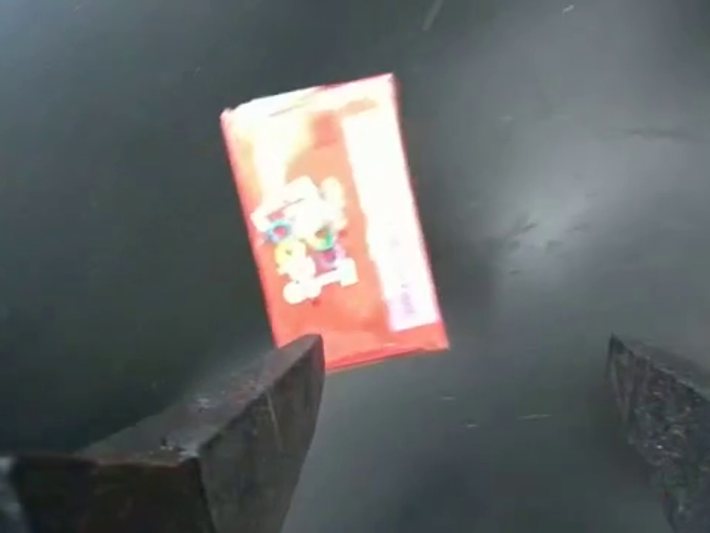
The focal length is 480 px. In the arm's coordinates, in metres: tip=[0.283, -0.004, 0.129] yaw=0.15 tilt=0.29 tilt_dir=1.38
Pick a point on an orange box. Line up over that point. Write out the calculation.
Orange box: at (312, 138)
Going straight down, the gripper lands at: (456, 338)
Offset right in the picture: about -0.036 m
Offset up in the picture: about 0.051 m
Picture right, in the arm's axes = (cos(yaw), sin(yaw)) = (cos(0.15), sin(0.15)) = (0.989, 0.149)
Picture up, in the arm's axes = (-sin(yaw), cos(yaw)) = (-0.149, 0.989)
Move = offset right * picture right + offset up * picture up = -0.036 * (0.989, 0.149) + 0.051 * (-0.149, 0.989) = (-0.043, 0.045) m
Goal = tip + move = (0.283, -0.004) + (-0.043, 0.045) = (0.240, 0.041) m
Distance to move = sqrt((-0.043)^2 + 0.045^2) = 0.062 m
Lined up already (within 0.02 m)? 0.062 >= 0.02, so no
